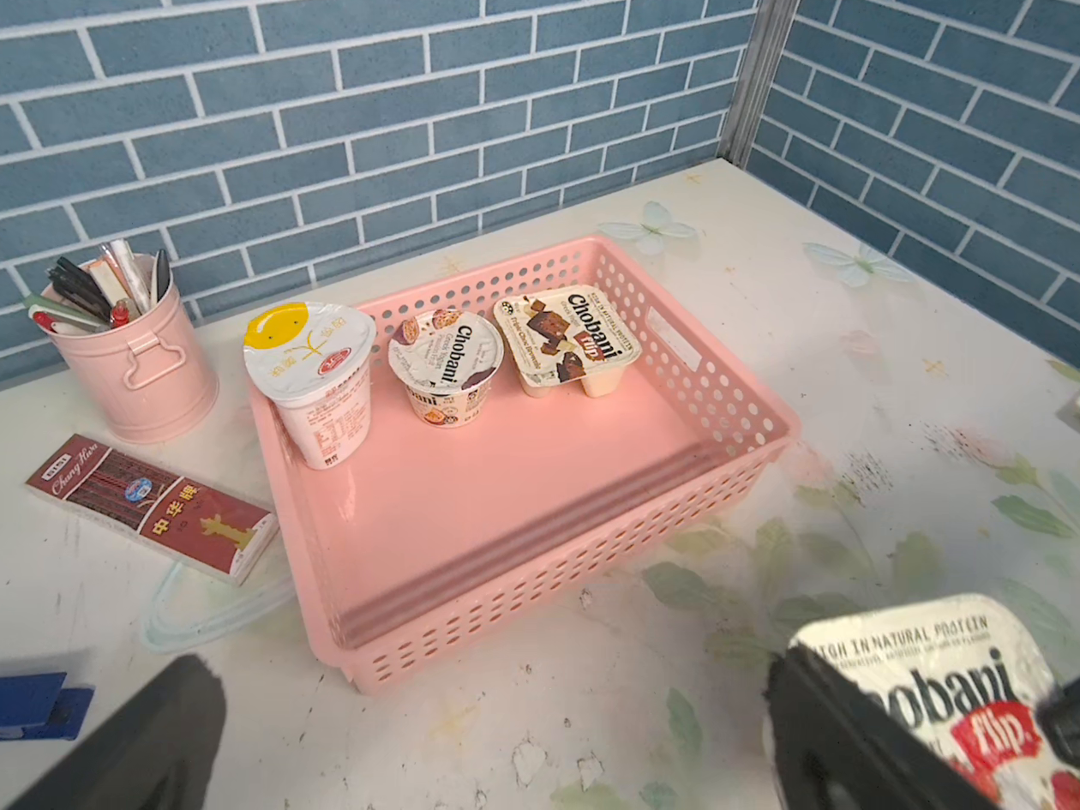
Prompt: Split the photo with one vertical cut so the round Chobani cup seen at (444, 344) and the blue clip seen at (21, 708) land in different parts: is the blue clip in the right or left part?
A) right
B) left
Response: B) left

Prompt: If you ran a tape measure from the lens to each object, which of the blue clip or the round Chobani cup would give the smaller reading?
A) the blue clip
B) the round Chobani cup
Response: A) the blue clip

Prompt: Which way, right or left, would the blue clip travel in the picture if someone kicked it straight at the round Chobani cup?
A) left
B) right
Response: B) right

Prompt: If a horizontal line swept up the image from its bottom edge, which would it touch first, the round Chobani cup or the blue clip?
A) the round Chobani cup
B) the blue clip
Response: B) the blue clip

